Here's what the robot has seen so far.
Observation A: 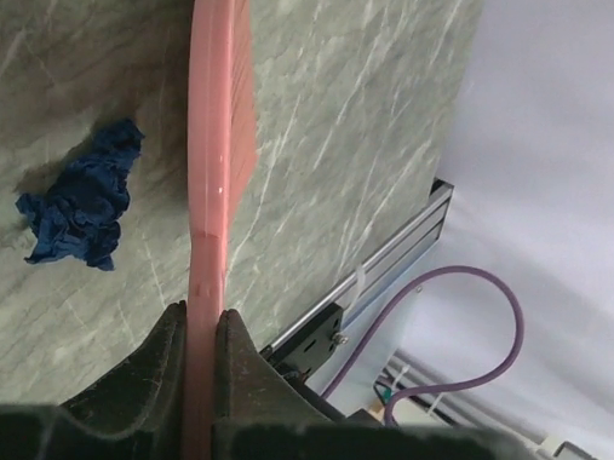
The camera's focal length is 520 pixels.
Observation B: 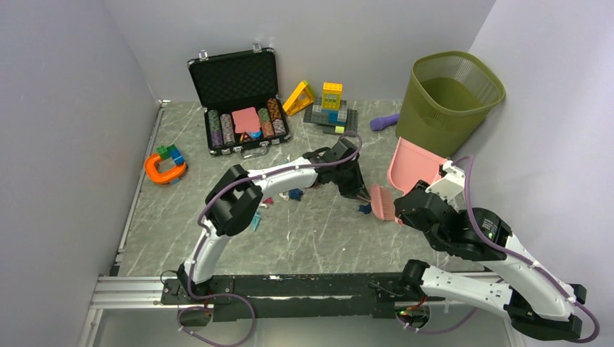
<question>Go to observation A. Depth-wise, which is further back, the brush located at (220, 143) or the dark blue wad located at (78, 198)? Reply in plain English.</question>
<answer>It would be the dark blue wad.</answer>
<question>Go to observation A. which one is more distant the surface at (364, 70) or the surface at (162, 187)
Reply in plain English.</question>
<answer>The surface at (364, 70) sits farther back.</answer>
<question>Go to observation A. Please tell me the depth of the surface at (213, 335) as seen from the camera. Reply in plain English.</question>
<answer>120 mm, roughly.</answer>
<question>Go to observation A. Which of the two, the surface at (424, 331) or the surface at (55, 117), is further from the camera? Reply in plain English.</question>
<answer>Probably the surface at (424, 331).</answer>
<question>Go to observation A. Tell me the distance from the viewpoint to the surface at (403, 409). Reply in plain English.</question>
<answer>706 mm, roughly.</answer>
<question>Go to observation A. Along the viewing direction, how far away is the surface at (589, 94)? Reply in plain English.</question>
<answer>The camera is 428 mm from the surface at (589, 94).</answer>
